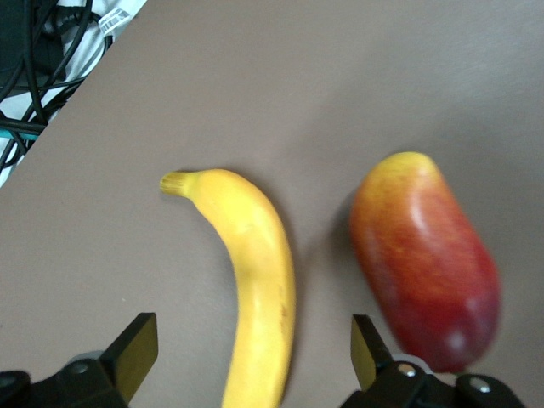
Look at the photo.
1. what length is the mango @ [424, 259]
4.3 inches.
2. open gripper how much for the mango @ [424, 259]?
2.4 inches.
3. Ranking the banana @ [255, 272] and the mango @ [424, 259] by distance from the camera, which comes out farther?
The banana.
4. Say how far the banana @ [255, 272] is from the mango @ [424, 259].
3.7 inches.
